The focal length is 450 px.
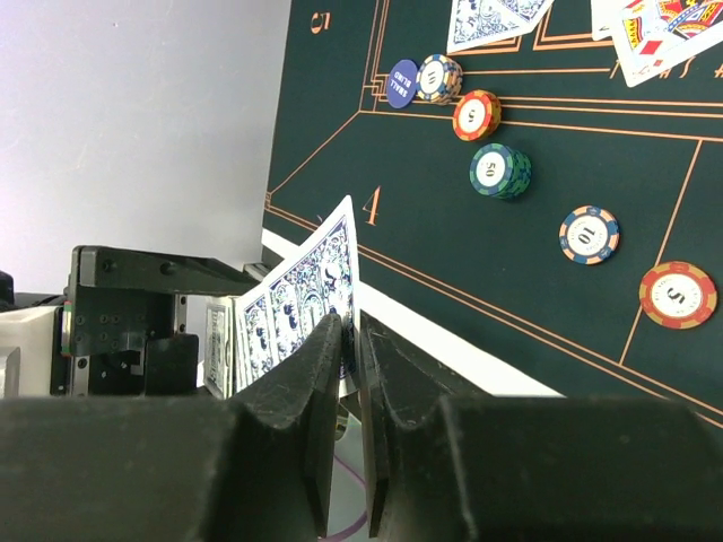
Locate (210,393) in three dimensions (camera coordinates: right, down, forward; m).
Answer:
(-0.098, 0.082, 0.294)

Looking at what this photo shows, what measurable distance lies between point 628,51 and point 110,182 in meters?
0.62

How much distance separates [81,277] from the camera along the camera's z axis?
235mm

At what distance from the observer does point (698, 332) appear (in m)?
0.26

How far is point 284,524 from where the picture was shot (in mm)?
61

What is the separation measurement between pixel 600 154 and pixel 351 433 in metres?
0.42

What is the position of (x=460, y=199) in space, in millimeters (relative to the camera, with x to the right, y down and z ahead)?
(92, -64, 404)

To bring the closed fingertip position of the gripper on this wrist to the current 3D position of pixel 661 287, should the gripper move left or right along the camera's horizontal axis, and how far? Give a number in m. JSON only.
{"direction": "right", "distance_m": 0.190}

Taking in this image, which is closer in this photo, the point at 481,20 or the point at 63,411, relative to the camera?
the point at 63,411

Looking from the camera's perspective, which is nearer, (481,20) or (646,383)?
(646,383)

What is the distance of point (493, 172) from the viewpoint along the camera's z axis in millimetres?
344

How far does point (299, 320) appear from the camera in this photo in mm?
179

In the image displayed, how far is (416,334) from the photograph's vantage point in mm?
454

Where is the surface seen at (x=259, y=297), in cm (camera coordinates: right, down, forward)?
(-4.9, 1.4, 21.9)

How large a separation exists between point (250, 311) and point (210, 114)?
534 millimetres

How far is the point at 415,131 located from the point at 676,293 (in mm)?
274

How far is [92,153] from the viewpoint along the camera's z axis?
593 millimetres

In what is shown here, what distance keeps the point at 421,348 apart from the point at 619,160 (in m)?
0.24

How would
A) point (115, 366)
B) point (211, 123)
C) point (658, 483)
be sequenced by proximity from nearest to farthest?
point (658, 483) < point (115, 366) < point (211, 123)

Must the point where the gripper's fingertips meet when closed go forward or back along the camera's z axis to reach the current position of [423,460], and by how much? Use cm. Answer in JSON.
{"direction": "back", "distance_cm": 10.4}

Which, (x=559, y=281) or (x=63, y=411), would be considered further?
(x=559, y=281)

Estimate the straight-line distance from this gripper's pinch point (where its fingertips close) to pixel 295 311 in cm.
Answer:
4.2

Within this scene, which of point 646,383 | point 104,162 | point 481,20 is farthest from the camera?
point 104,162

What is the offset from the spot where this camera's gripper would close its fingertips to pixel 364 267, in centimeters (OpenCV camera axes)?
(0.9, -2.2, 36.9)

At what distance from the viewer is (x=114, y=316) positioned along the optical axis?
0.26m

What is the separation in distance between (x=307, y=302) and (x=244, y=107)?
60.4cm

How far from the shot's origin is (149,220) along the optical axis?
66.5cm
